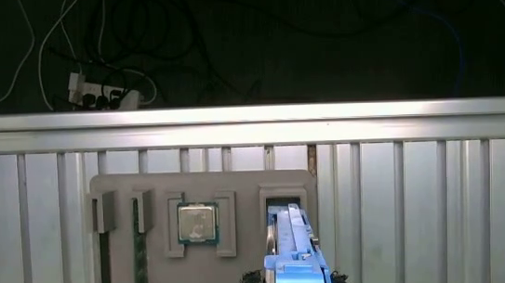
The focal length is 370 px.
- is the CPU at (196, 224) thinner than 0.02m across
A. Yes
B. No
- B.
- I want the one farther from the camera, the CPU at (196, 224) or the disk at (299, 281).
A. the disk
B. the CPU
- B.
